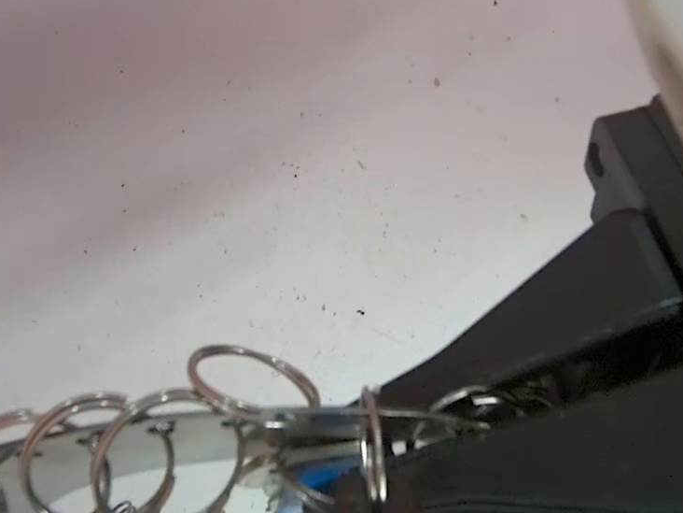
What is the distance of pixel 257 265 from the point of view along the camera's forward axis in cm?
47.1

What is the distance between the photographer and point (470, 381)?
11.8cm

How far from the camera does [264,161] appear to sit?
49.0cm

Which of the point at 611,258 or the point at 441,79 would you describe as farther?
the point at 441,79

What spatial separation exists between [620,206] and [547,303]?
28 mm

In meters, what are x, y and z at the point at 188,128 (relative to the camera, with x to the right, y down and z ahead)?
(-0.117, -0.094, 0.479)

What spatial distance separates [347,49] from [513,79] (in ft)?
0.539

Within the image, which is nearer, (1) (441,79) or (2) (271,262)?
(2) (271,262)

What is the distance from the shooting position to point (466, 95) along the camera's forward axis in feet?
1.818

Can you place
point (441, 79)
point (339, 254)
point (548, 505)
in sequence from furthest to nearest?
point (441, 79) → point (339, 254) → point (548, 505)

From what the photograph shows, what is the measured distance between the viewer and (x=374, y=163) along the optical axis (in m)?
0.514

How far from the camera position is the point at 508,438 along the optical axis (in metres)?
0.110

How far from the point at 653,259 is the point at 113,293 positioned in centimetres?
39.3

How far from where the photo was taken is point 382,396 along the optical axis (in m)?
0.124

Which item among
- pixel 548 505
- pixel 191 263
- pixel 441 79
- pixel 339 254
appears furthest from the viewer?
pixel 441 79

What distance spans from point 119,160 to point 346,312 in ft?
0.646

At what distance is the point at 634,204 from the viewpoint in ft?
0.390

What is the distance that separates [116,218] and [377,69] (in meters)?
0.244

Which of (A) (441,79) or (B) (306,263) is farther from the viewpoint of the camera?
(A) (441,79)

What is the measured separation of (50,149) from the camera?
0.449 meters

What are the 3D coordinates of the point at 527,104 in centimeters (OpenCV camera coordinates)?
(17.7, -13.6, 57.0)

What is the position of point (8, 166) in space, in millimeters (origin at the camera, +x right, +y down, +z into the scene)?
(-228, -60, 440)
